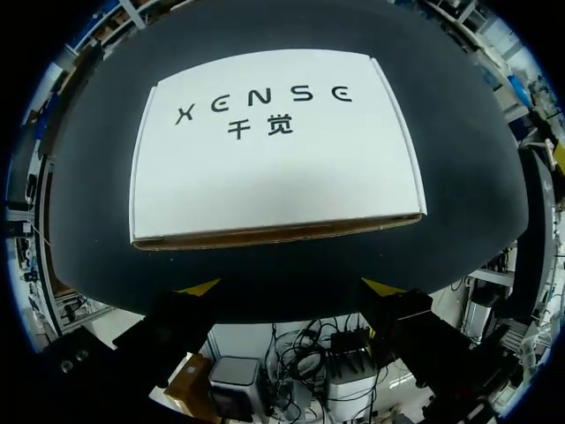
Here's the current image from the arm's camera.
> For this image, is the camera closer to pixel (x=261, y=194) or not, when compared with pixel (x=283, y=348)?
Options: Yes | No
Yes
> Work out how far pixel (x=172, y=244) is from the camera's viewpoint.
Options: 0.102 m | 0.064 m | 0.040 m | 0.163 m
0.102 m
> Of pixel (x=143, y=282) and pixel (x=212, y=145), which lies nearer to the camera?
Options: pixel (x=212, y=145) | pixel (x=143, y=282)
pixel (x=212, y=145)
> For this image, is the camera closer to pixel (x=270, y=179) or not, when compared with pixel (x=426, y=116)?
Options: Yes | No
Yes
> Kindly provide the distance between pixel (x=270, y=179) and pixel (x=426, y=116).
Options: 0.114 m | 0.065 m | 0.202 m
0.202 m
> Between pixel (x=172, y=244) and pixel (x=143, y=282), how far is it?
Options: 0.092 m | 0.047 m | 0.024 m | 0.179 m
0.092 m
